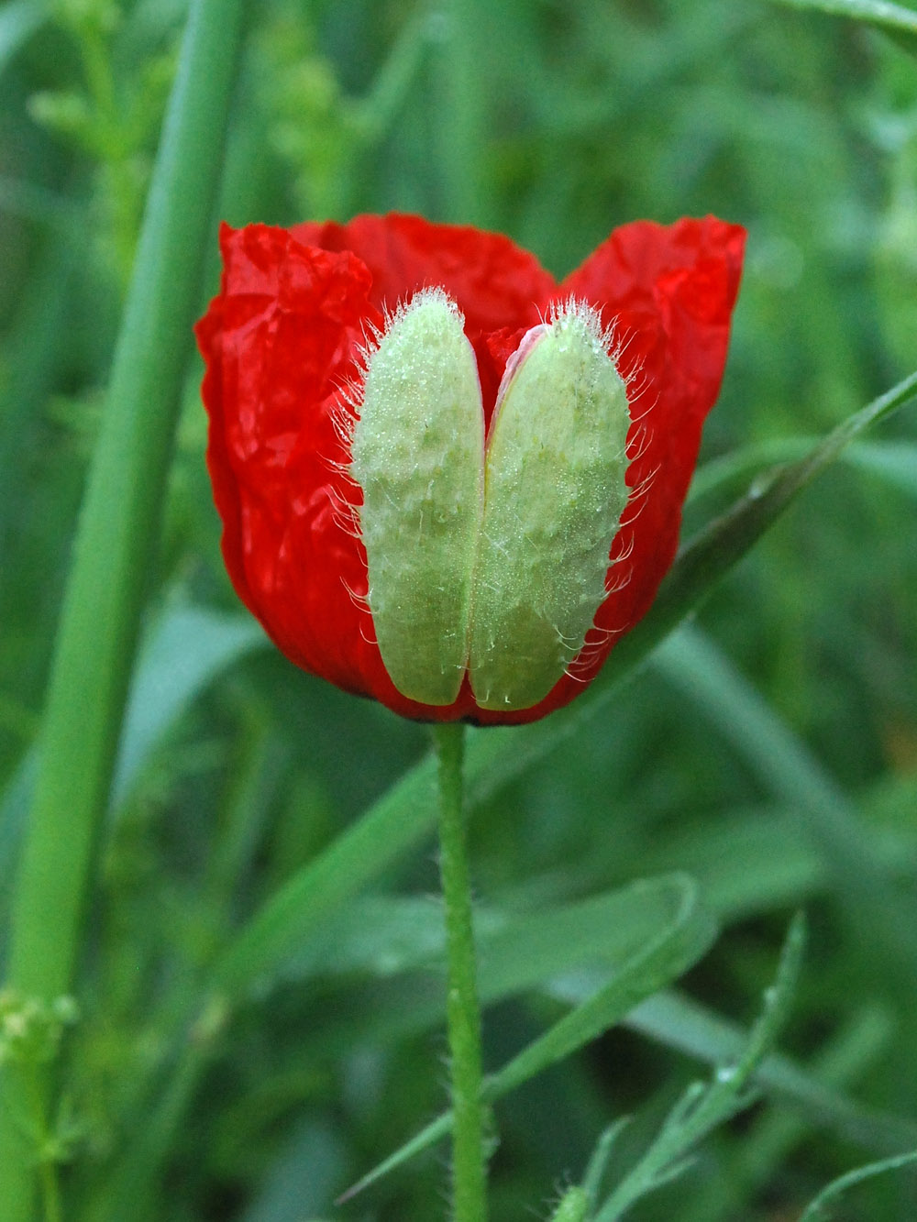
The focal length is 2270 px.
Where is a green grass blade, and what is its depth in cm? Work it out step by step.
Position in the image: (587, 1015)
Edge pixels: (341, 1198), (708, 916)
Span in pixels = sqrt((708 - 341)^2 + (1198 - 916)^2) = 463 px
Real span: about 2.4 cm
Depth = focal length * real span / span in pixels = 2270 * 2.4 / 463 = 11.8 cm
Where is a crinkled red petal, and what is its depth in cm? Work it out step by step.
Position in the image: (663, 393)
Edge pixels: (568, 701), (681, 221)
Span in pixels = sqrt((681 - 568)^2 + (701 - 221)^2) = 493 px
Real span: about 2.5 cm
Depth = focal length * real span / span in pixels = 2270 * 2.5 / 493 = 11.5 cm
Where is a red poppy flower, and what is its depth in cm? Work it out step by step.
Position in the image: (322, 364)
Edge pixels: (215, 485), (729, 313)
Span in pixels = sqrt((729 - 215)^2 + (485 - 313)^2) = 542 px
Real span: about 2.6 cm
Depth = focal length * real span / span in pixels = 2270 * 2.6 / 542 = 10.9 cm
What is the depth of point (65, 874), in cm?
13.6
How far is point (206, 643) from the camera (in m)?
0.173
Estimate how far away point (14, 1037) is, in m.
0.130
